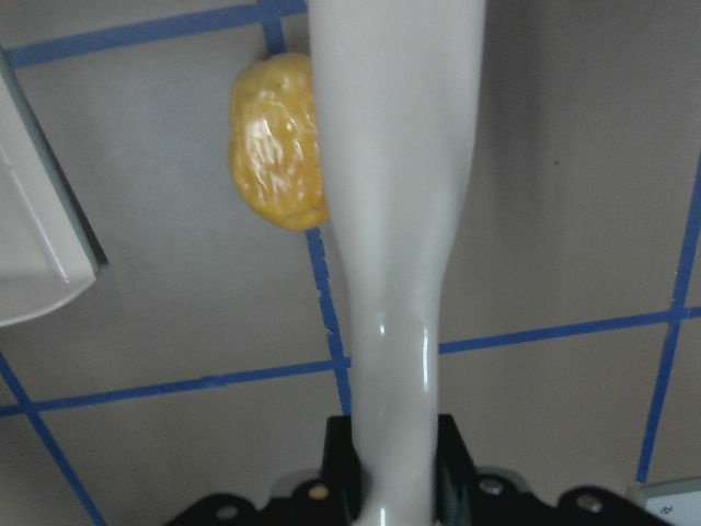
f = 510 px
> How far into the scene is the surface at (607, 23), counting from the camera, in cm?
26.6 centimeters
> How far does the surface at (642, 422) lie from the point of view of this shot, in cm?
41.2 centimeters
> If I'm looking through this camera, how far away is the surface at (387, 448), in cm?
13.5 centimeters
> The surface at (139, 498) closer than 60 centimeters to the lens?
yes
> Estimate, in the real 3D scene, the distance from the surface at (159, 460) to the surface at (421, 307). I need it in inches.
14.1 inches
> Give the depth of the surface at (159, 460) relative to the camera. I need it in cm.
41.3 centimeters
